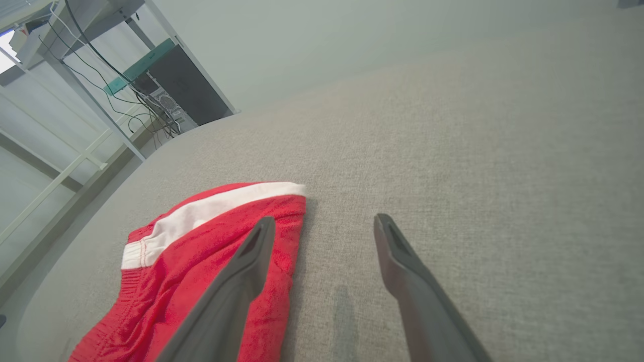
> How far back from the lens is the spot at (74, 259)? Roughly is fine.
15 inches.
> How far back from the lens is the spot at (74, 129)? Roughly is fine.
54 inches.
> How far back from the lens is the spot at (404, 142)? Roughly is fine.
8 inches.
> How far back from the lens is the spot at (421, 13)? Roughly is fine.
19 inches.
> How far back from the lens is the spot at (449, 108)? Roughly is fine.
8 inches.
